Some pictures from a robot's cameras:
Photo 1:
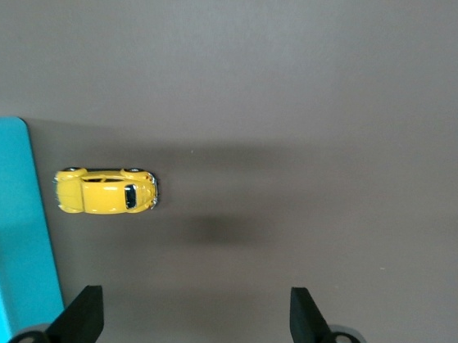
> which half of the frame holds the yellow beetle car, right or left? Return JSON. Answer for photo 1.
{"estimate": "left"}
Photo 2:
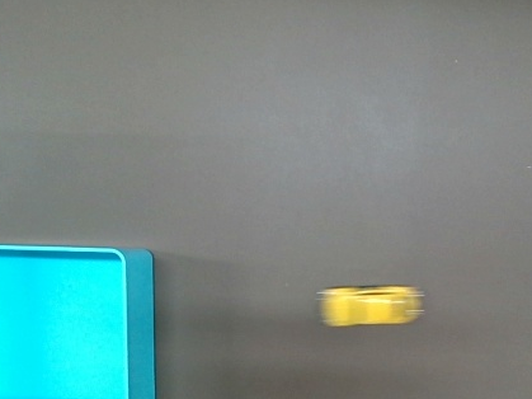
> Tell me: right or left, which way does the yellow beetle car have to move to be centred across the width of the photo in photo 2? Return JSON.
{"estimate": "left"}
